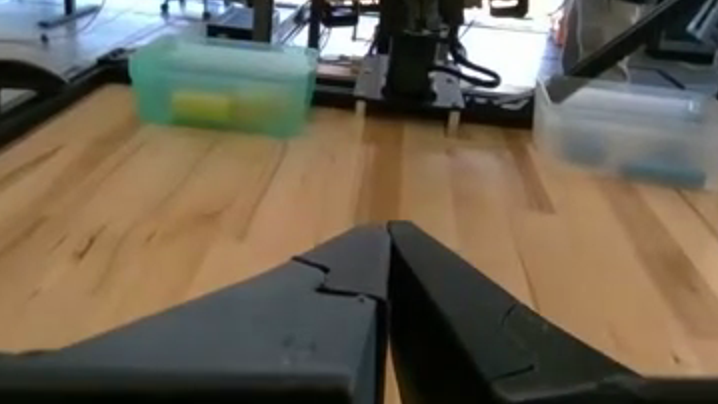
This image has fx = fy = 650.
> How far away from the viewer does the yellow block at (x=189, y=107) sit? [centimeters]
66.0 centimeters or so.
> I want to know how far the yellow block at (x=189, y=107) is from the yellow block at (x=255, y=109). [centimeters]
That's roughly 6.8 centimeters.
